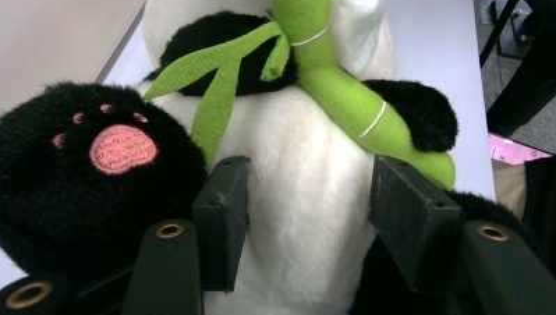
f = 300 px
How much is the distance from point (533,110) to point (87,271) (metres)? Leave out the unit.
0.562
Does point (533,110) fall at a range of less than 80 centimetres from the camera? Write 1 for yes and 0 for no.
1
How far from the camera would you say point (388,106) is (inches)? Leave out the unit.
4.2
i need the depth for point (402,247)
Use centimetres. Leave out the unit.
7.8
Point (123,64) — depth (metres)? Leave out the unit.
0.238
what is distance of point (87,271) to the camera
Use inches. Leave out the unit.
2.8
